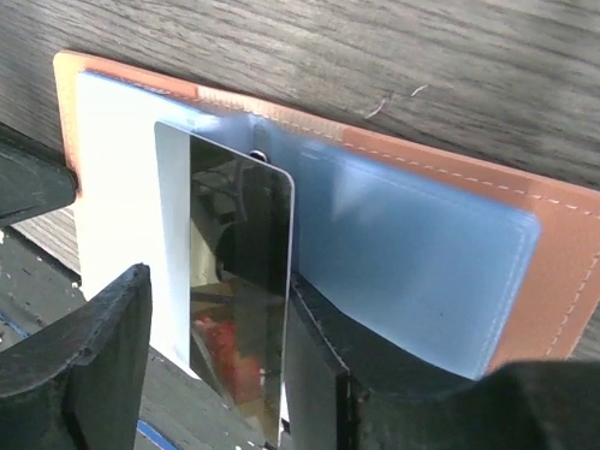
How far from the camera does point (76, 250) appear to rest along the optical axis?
20.8cm

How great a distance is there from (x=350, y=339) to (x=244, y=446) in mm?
133

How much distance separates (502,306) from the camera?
0.397ft

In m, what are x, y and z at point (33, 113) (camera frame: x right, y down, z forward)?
(-0.100, -0.042, 0.182)

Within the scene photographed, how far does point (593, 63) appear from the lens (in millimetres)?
101

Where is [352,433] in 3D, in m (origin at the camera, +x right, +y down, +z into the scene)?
(0.007, 0.028, 0.070)

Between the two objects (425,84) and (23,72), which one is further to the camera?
(23,72)

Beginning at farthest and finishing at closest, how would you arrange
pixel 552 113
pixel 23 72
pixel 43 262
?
pixel 43 262 → pixel 23 72 → pixel 552 113

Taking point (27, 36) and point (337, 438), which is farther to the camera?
point (27, 36)

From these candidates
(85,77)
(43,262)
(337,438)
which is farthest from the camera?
(43,262)

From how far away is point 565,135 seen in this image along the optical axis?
0.354 feet

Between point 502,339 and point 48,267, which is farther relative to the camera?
point 48,267

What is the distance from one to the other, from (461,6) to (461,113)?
0.069 ft

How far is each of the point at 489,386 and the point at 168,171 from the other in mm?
112

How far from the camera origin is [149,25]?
0.142 m

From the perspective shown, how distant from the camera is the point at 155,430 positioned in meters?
0.236

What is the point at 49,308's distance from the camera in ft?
0.786

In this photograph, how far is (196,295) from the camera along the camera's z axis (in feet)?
0.492

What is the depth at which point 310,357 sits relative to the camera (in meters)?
0.101

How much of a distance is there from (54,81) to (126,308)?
102 mm

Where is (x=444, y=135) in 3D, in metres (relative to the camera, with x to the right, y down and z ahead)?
(0.031, -0.019, 0.118)

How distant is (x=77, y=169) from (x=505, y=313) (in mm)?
140
